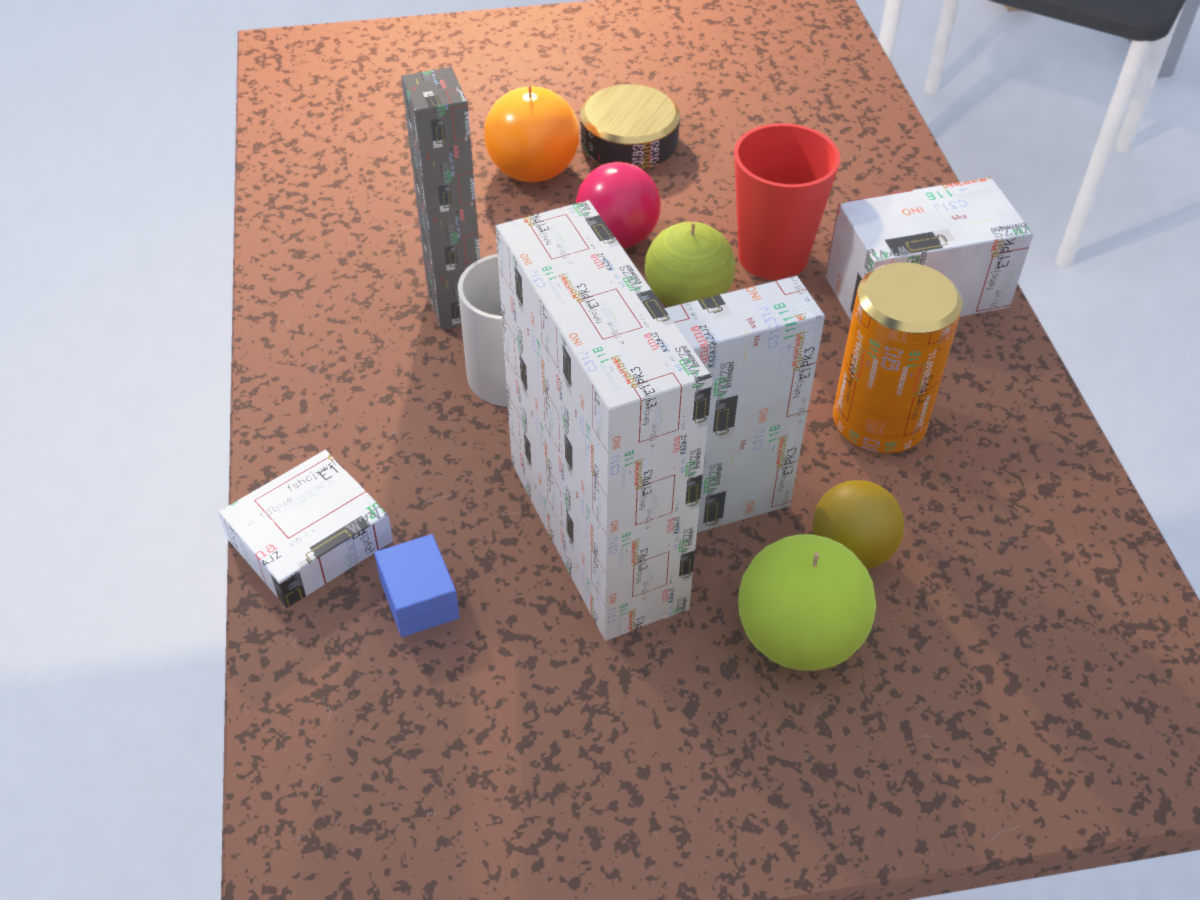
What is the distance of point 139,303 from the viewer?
2.165 metres

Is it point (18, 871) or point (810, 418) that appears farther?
point (18, 871)

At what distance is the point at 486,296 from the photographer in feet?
3.044

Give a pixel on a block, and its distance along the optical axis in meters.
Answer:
(417, 585), 0.788 meters

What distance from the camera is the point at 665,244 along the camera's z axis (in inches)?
37.73

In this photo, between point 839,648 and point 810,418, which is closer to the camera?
point 839,648

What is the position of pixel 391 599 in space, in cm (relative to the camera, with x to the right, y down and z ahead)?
(-12.5, 9.0, 78.5)

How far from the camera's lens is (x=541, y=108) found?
41.29 inches

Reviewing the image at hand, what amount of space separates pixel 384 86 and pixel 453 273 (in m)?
0.334

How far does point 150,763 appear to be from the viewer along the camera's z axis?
5.292 ft

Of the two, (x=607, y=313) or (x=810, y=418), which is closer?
(x=607, y=313)

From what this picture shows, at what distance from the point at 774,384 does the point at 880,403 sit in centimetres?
12.4

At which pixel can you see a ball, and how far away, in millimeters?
(623, 201), 993 millimeters

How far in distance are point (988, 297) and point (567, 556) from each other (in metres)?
0.397

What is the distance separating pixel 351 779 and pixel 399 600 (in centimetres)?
10.7

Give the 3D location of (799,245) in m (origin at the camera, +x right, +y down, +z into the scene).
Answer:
(0.152, -0.155, 0.992)

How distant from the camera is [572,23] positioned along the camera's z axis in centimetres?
126.4

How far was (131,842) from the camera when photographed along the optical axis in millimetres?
1545

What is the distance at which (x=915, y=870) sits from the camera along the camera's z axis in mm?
704
